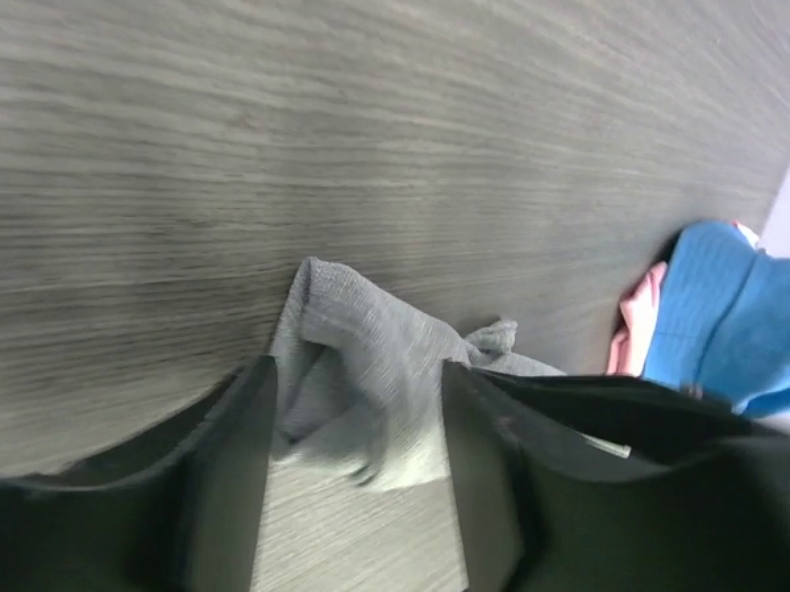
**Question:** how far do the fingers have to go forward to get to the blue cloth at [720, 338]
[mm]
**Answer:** 137mm.

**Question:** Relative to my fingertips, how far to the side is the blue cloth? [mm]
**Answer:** 261mm to the right.

